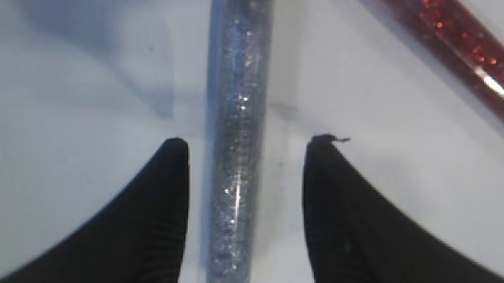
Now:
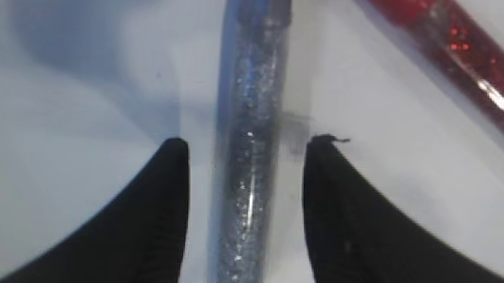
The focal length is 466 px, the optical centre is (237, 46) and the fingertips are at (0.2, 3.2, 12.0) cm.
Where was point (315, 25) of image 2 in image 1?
out of view
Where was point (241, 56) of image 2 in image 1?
[228, 26]
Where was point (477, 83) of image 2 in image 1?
[452, 49]
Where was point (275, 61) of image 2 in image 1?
[261, 30]
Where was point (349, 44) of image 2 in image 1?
[331, 15]
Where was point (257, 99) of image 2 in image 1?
[244, 67]
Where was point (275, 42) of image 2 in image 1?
[261, 12]
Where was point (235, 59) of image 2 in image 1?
[223, 29]
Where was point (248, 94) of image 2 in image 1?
[235, 62]
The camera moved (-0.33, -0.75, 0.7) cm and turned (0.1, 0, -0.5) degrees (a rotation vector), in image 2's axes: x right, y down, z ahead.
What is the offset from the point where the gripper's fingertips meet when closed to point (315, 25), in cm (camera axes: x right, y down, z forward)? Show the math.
Same point in image 1: out of view, so can't triangulate
Depth ≈ 12.2 cm
Right of the camera = (x - centre x) × depth / focal length = (315 - 237) × 12.2 / 466 = 2.0 cm
Down from the camera = (y - centre y) × depth / focal length = (25 - 46) × 12.2 / 466 = -0.5 cm
Offset = (right, down, depth) - fingertips = (2.0, -0.5, 12.2) - (0.2, 3.2, 12.0) = (1.8, -3.7, 0.2) cm
Between the fingers? no
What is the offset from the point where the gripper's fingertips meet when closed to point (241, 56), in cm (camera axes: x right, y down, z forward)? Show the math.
Same point in image 1: (228, 26)
Lens distortion: small
With the camera's turn undone = (228, 26) rotated by (-0.1, 0, 0.5) degrees = (228, 27)
Shift in y = 27 - 56 = -29 px
Pixels from centre = 27 - 46 = -19 px
Depth = (focal length × move down - pixels from centre × move ahead) / shift = (466 × (-0.75) - (-19) × 0.7) / (-29) = (-349.5 - (-13.3)) / (-29) = -336.2 / (-29) = 11.6 cm
Right of the camera = (x - centre x) × depth / focal length = (241 - 237) × 11.6 / 466 = 0.1 cm
Down from the camera = (y - centre y) × depth / focal length = (56 - 46) × 11.6 / 466 = 0.2 cm
Offset = (right, down, depth) - fingertips = (0.1, 0.2, 11.6) - (0.2, 3.2, 12.0) = (-0.1, -3.0, -0.4) cm
Between the fingers? no
